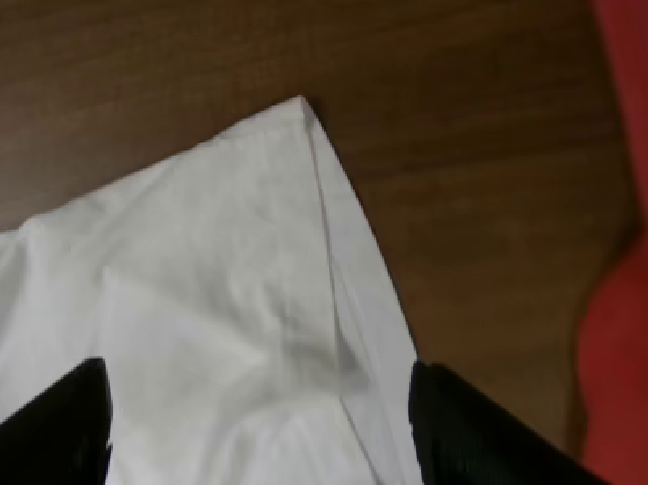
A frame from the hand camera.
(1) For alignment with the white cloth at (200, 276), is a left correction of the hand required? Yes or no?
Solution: yes
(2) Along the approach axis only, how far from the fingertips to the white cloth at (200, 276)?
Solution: roughly 16.2 centimeters
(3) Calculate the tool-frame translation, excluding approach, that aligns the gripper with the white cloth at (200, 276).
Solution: left: 3.9 centimeters, down: 8.4 centimeters
